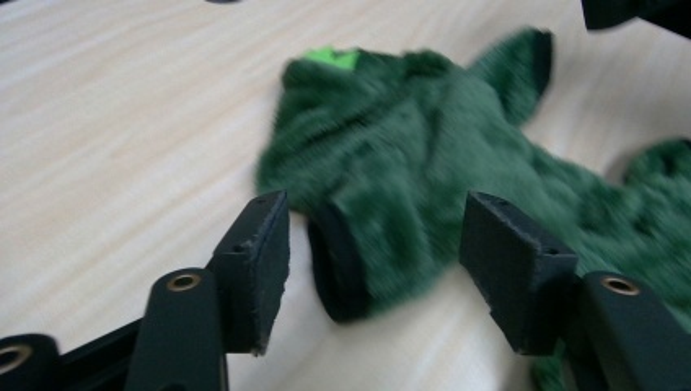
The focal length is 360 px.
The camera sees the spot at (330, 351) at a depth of 154 mm.
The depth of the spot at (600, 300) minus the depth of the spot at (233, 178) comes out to -136 mm.
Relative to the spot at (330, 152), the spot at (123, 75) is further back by 55 mm.
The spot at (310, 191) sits 176 mm from the camera.
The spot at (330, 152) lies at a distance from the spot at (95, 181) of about 128 mm.
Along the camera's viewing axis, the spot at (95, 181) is 188 mm out.
